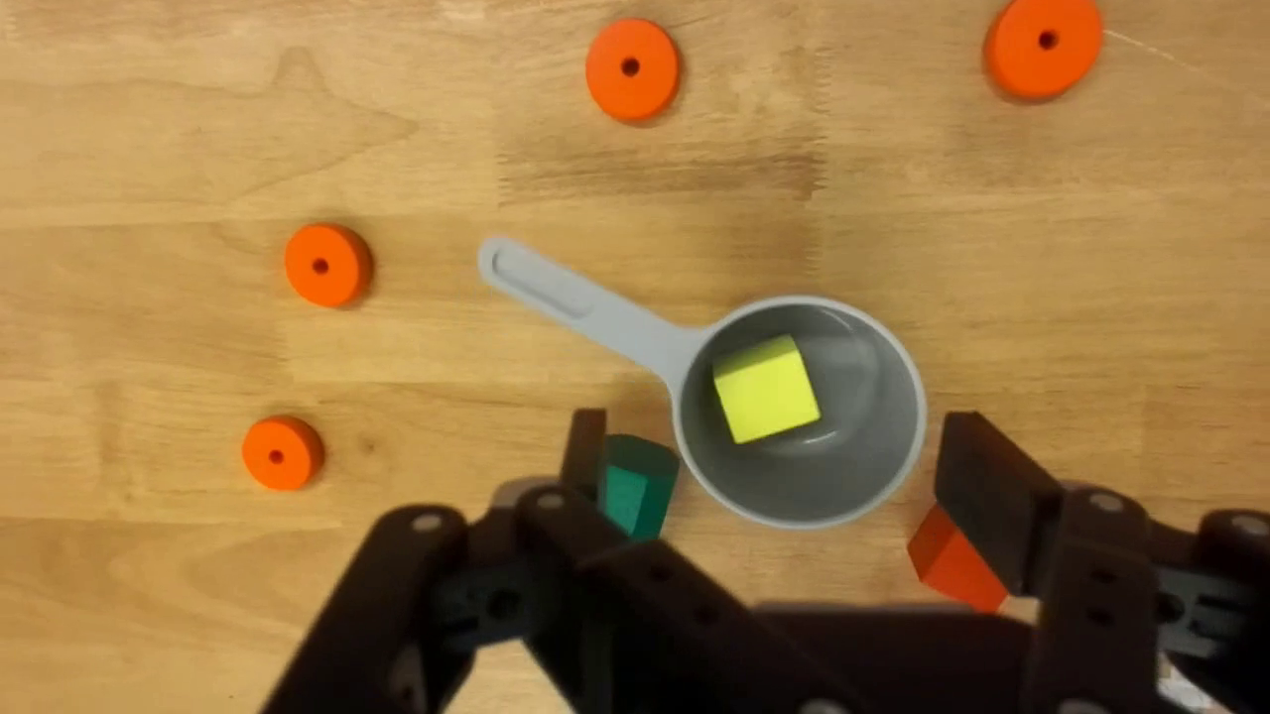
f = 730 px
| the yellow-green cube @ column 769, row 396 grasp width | 4 centimetres |
